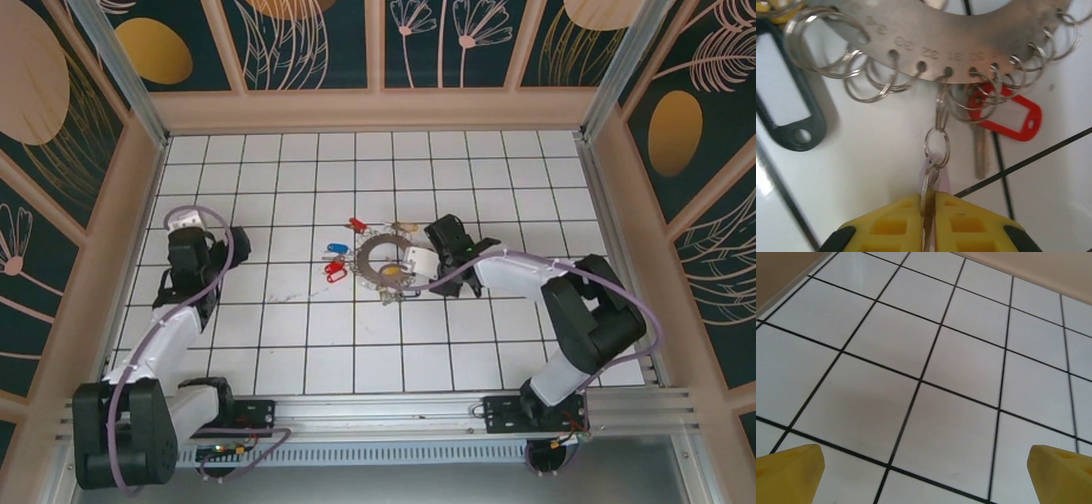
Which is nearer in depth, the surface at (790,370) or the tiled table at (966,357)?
the surface at (790,370)

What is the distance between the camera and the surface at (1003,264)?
42.2 cm

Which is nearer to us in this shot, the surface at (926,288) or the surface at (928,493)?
the surface at (928,493)

